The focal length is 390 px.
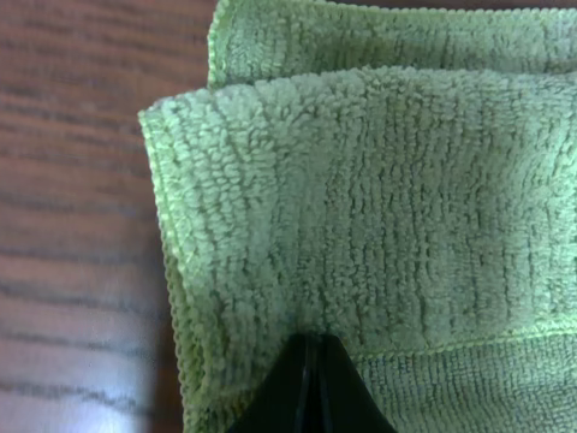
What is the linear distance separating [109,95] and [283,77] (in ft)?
0.142

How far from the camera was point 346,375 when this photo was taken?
0.071m

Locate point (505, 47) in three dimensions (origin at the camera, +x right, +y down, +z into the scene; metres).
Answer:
(0.057, -0.044, 0.098)

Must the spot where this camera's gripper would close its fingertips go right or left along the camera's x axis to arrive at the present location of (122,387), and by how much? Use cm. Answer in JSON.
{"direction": "left", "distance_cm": 4.4}

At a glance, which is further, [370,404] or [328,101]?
[328,101]

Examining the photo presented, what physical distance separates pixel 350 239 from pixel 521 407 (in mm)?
56

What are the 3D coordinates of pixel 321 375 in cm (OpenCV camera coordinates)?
(0.6, 3.0, 7.2)

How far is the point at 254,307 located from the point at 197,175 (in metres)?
0.032

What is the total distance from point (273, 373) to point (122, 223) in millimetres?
53

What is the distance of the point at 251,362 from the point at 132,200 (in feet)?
0.159

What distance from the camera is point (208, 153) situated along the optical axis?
0.091 m

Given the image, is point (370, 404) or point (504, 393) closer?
point (370, 404)

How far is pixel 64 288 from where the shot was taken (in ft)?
0.314

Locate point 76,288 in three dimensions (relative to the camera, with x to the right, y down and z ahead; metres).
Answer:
(-0.050, 0.017, 0.096)

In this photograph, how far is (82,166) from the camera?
3.85 inches

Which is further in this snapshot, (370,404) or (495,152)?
(495,152)

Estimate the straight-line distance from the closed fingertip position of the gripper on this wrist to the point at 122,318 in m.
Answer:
0.046

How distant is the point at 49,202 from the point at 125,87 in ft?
0.110

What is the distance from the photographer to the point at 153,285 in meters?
0.097

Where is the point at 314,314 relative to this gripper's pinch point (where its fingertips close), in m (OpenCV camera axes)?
(0.001, -0.012, -0.006)

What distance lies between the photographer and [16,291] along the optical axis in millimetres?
95

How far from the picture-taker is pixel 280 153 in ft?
0.300

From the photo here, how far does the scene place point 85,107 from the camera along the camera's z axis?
9.9 centimetres

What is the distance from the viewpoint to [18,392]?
9.3 centimetres
